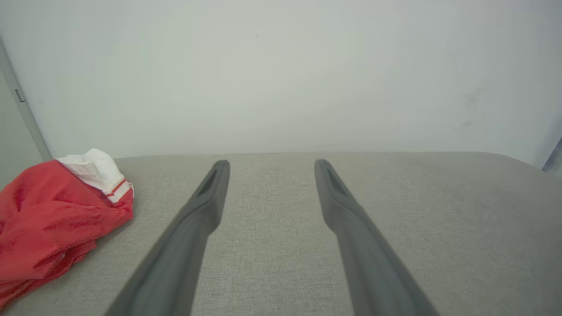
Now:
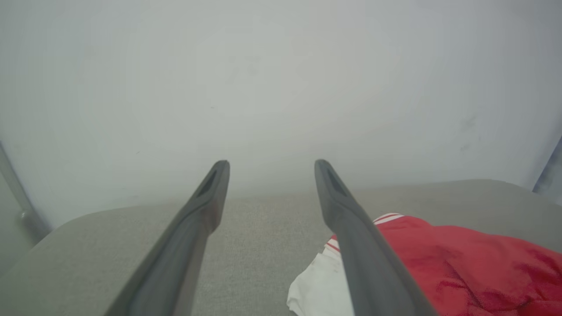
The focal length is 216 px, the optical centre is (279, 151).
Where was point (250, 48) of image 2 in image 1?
[254, 8]
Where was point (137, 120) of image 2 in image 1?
[148, 77]
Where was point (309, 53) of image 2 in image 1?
[311, 13]
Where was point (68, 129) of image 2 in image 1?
[86, 85]
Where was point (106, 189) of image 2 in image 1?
[121, 143]
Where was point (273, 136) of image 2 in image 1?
[275, 97]
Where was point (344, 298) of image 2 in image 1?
[322, 216]
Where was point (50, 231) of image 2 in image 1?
hidden
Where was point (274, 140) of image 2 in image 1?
[276, 101]
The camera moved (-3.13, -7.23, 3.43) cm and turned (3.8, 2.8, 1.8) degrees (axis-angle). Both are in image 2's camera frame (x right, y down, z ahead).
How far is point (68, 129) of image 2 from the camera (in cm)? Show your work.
Match in image 1: (86, 85)
Lens distortion: too large to triangulate
Depth: about 51.4 cm
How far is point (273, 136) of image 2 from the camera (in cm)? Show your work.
Match in image 1: (275, 97)
Lens distortion: small
With the camera's turn undone = (275, 97) rotated by (-3.8, -2.8, -1.8) degrees = (263, 112)
Disparity in y = 112 - 136 = -24 px
Pixels from centre = 112 - 151 = -39 px
Depth = (focal length * move down - pixels from centre * move ahead) / disparity = (216 * (-7.23) - (-39) * 3.43) / (-24) = (-1561.68 - (-133.77)) / (-24) = -1427.91 / (-24) = 59.5 cm
